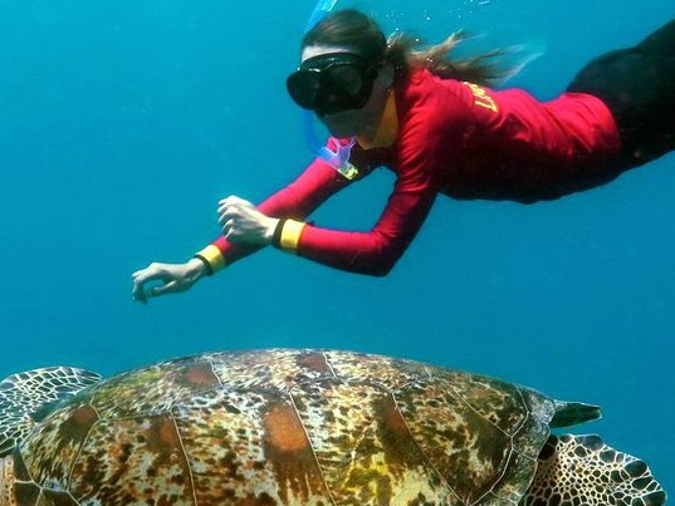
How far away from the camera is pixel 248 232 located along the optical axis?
15.1 feet

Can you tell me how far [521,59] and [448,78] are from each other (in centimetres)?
41

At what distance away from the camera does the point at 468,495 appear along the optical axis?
3.77 m

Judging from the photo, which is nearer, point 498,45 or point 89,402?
point 89,402

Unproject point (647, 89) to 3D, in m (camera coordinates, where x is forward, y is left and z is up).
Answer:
(5.02, -1.66, 0.87)

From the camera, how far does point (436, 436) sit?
12.6 ft

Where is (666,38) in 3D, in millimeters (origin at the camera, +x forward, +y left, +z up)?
(5480, -1922, 1254)

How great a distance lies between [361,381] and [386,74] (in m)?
1.40

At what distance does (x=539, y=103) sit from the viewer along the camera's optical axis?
4.91 meters

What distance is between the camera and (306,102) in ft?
13.6

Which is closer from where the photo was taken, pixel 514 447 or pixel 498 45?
pixel 514 447

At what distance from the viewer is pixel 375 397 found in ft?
12.7

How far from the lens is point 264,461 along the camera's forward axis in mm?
3632

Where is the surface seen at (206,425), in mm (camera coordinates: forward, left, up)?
(3724, 509, -674)

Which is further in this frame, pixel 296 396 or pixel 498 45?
pixel 498 45

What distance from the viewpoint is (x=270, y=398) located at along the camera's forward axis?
12.5ft

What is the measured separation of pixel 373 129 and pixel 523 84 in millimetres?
8157

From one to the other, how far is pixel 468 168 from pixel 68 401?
2126mm

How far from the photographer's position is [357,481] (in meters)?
3.65

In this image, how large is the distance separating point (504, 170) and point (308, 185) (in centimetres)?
102

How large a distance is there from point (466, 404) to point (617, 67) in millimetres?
2313
